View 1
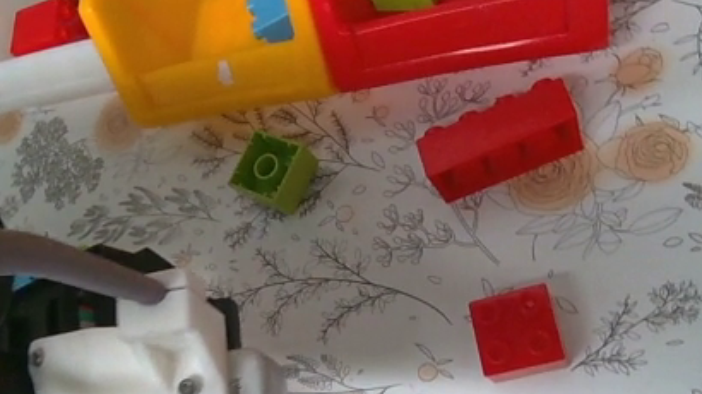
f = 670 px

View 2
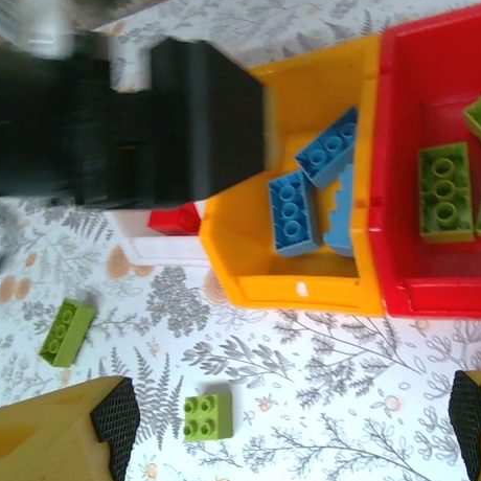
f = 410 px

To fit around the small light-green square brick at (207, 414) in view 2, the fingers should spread 37 mm.
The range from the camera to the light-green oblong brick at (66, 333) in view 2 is 408 mm.
